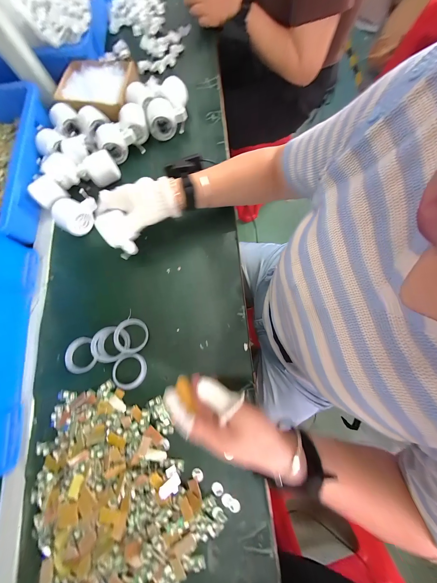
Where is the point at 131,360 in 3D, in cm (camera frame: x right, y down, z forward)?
(-15.8, 12.6, 37.1)

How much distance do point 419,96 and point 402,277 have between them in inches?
5.70

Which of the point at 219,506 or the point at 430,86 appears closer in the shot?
the point at 430,86

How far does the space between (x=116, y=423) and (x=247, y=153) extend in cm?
52.3

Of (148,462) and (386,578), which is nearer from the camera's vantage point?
(148,462)

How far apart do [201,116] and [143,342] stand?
1.809 feet

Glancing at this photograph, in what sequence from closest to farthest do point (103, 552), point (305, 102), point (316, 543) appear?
point (103, 552) < point (316, 543) < point (305, 102)

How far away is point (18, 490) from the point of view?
514 millimetres

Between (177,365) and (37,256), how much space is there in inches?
15.15

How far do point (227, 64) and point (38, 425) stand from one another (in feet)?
3.227

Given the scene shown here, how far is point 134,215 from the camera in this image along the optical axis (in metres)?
0.363

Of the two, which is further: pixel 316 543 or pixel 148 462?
pixel 316 543

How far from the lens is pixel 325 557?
563 mm

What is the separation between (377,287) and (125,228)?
380 millimetres

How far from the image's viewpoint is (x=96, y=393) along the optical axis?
0.373 metres

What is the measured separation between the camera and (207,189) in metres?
0.366

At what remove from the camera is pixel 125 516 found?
30.7 centimetres

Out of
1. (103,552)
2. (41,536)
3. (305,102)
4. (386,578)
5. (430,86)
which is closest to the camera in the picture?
(430,86)

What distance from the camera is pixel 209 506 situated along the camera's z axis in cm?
31.7

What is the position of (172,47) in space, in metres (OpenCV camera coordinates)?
(-0.127, -0.671, 0.562)

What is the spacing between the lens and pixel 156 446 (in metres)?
0.337

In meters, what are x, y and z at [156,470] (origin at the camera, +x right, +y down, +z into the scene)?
(-0.099, 0.288, 0.329)

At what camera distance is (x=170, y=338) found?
1.274 feet
